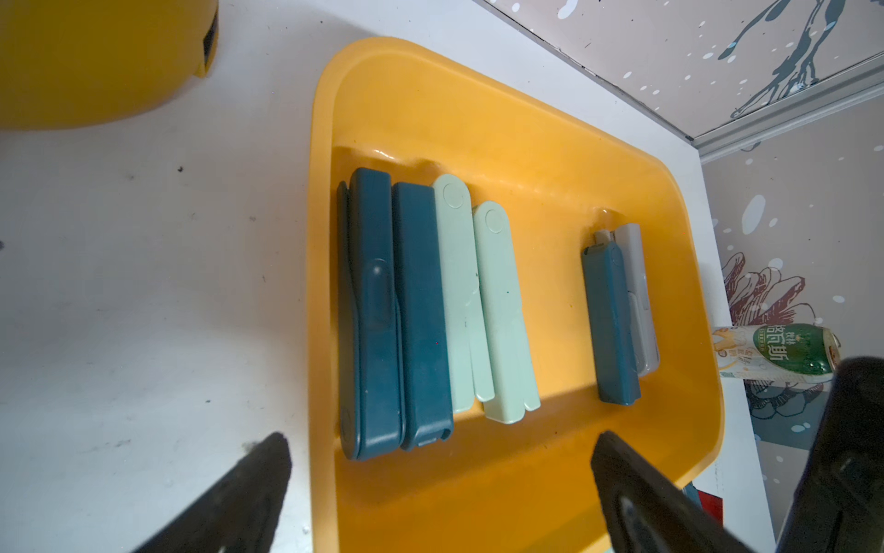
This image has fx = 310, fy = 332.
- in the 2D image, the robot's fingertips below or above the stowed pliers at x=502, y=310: below
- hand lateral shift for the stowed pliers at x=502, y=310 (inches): right: 1.7
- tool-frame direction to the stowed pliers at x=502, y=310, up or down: down
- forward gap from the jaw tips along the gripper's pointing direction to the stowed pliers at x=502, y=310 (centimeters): 11.5
